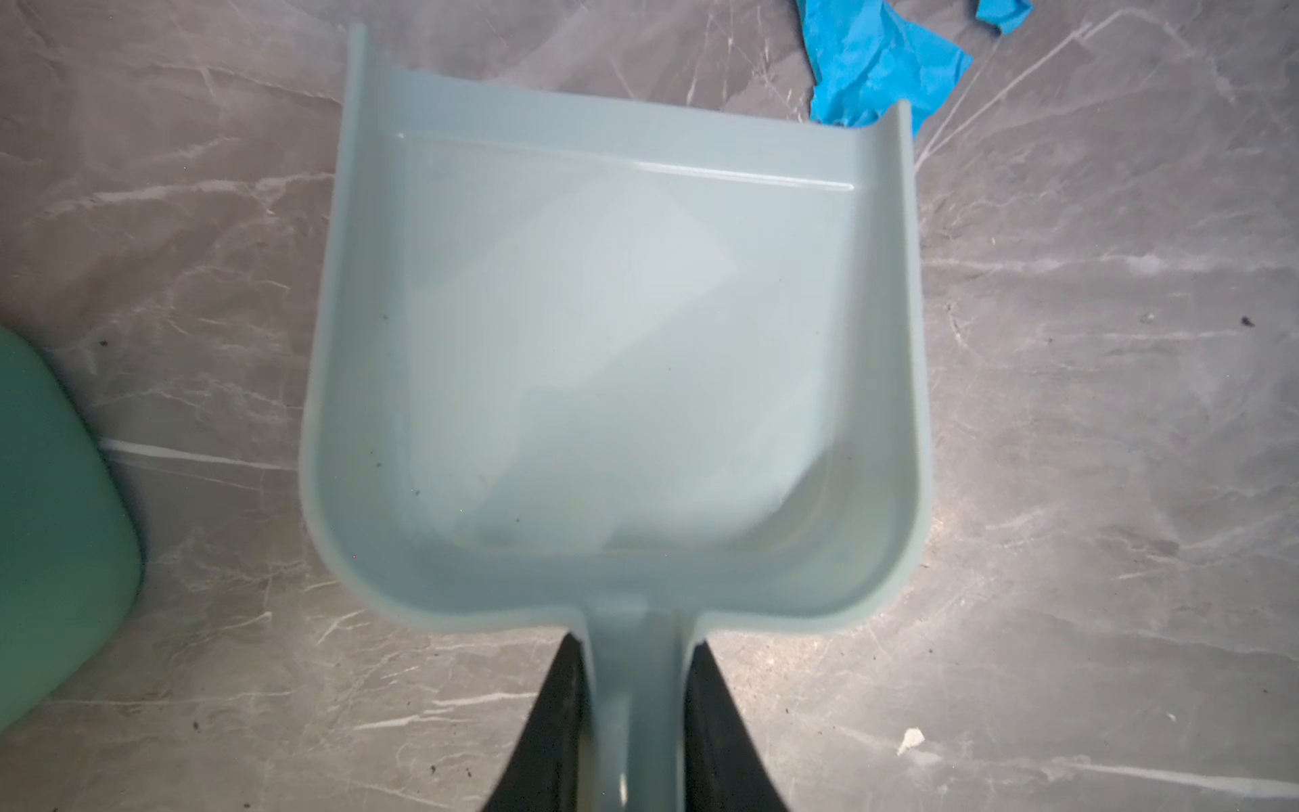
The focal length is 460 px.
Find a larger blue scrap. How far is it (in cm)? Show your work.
Pixel: (878, 63)
Edge pixels: (808, 56), (963, 75)
Size in the image = √((963 - 808)² + (75 - 56)²) = 156 px
Real size ≈ 6.6 cm
Depth = focal length × real size / size in the image = 460 × 6.6 / 156 = 19.5 cm
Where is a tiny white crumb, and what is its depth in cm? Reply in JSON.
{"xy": [910, 739], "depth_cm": 19.7}
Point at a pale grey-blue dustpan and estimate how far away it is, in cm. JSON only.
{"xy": [618, 352], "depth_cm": 11.2}
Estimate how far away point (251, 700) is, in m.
0.221
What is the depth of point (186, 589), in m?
0.225
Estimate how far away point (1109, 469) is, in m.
0.194
